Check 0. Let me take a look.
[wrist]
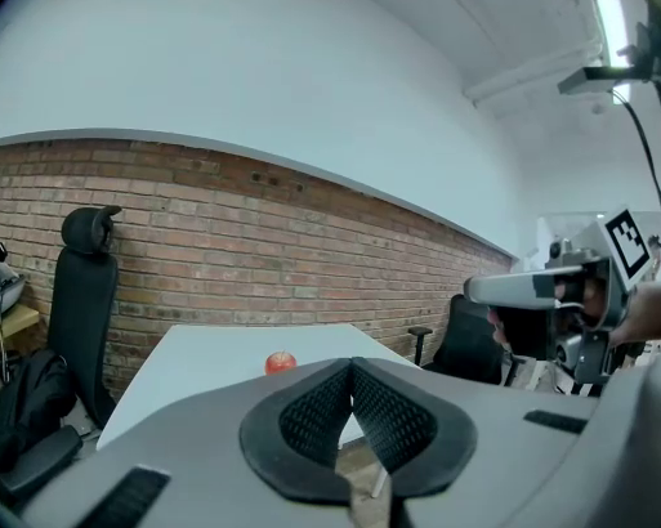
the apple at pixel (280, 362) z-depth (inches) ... 16.2
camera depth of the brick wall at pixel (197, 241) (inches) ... 26.2
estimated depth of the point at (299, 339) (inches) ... 28.3
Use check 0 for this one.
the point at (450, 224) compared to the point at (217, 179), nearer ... point at (217, 179)
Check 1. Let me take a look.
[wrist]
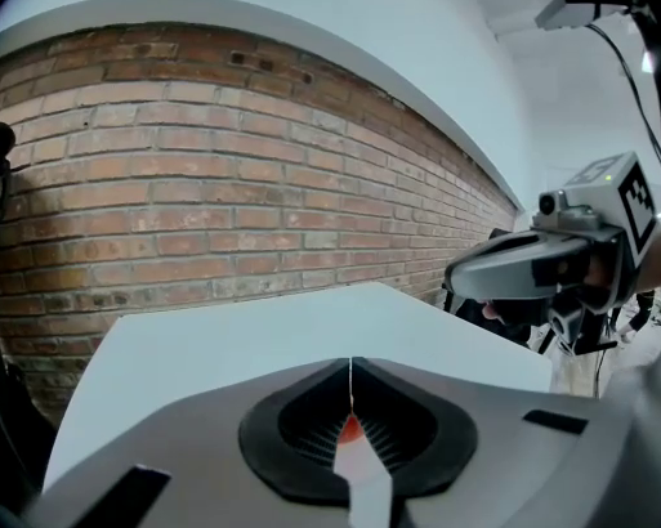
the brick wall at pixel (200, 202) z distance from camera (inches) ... 15.2
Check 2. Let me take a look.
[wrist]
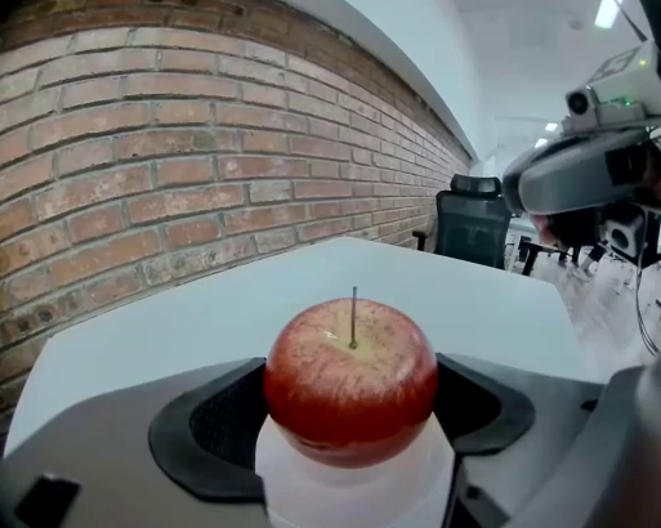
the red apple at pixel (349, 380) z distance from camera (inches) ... 2.8
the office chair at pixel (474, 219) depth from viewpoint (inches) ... 40.4
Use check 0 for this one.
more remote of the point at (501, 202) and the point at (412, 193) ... point at (501, 202)
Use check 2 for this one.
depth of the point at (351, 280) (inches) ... 13.4
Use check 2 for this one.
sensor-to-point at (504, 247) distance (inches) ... 35.9
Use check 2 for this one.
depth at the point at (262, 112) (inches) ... 14.6
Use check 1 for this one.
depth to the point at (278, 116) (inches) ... 16.5
